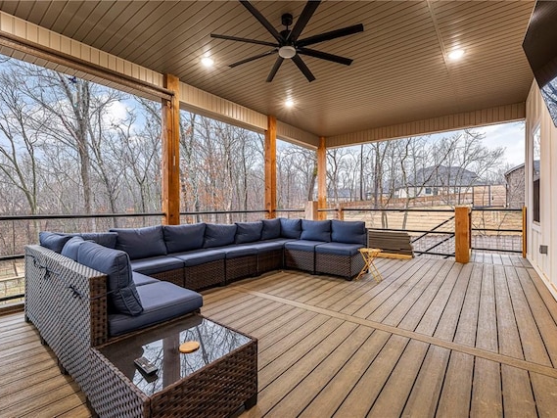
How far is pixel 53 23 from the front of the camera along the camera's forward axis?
10.3 ft

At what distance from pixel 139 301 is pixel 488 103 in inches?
278

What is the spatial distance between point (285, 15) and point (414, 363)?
3.48m

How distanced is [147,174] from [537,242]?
798 cm

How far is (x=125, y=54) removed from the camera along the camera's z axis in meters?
3.79

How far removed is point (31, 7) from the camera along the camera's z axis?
113 inches

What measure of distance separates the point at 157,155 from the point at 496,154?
10368mm

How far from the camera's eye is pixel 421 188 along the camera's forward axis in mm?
10005

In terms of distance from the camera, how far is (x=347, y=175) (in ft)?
36.5

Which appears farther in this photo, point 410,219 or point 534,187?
point 410,219

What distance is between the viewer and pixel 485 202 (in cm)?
845

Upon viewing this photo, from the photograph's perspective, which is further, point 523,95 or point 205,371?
point 523,95

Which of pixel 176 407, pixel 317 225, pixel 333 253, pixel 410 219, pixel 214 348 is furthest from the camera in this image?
pixel 410 219

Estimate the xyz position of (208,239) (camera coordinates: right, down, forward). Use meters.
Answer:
(-1.09, 0.48, 4.27)

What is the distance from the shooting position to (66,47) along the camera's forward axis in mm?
3364

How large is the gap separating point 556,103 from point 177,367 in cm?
311

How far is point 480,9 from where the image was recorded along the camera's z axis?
280cm

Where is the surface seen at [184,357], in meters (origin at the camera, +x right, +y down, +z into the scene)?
(-0.48, 0.76, 1.38)

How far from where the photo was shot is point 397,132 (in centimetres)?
708

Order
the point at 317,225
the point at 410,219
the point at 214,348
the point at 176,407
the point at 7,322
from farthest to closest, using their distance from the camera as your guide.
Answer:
the point at 410,219
the point at 317,225
the point at 7,322
the point at 214,348
the point at 176,407

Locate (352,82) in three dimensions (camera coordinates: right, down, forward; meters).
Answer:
(1.30, -2.20, 4.67)

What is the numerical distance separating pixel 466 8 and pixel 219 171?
6.96 meters

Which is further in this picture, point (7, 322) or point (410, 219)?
point (410, 219)
